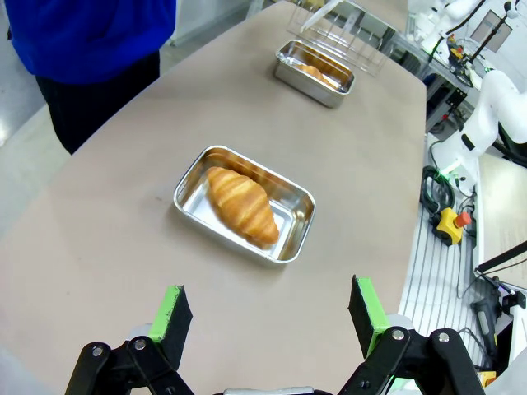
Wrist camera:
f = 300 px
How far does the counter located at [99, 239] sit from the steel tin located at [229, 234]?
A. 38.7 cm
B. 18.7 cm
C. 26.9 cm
B. 18.7 cm

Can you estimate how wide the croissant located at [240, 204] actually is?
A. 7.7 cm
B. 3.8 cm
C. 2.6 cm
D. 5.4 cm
A. 7.7 cm

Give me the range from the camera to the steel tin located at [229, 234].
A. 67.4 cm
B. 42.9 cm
B. 42.9 cm

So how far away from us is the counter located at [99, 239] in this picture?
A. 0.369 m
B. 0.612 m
A. 0.369 m

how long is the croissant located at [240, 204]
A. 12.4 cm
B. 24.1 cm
A. 12.4 cm

